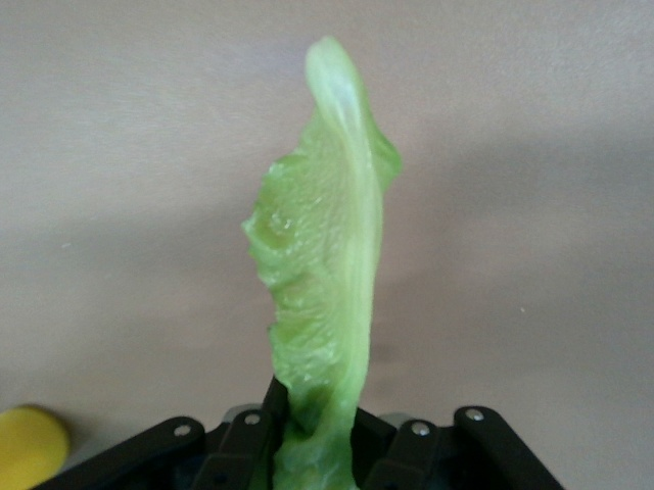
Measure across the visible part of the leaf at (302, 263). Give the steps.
Actual size ≈ 3.8 cm
Edge pixels: (251, 256), (375, 273)
Size in the image = √((375 − 251)² + (273 − 256)²) = 125 px
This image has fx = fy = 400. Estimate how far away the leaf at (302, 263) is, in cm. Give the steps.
Distance from the camera = focal length × actual size ÷ size in the image = 400 × 3.8 ÷ 125 = 12.2 cm
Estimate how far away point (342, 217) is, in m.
0.11
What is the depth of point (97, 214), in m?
0.19
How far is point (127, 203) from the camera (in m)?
0.19
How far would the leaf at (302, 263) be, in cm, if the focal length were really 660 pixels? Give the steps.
Distance from the camera = focal length × actual size ÷ size in the image = 660 × 3.8 ÷ 125 = 20.1 cm
